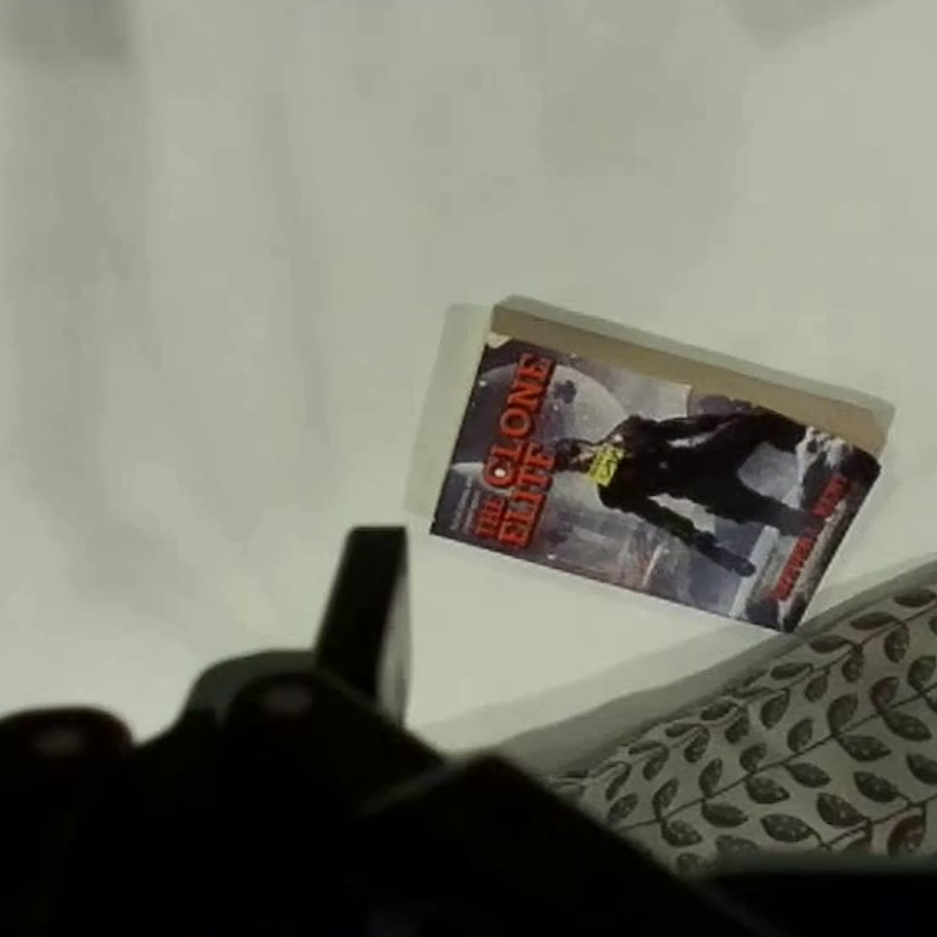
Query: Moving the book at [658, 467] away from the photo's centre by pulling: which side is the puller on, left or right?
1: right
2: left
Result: 1
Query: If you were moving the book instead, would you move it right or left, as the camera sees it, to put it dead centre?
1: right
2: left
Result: 2
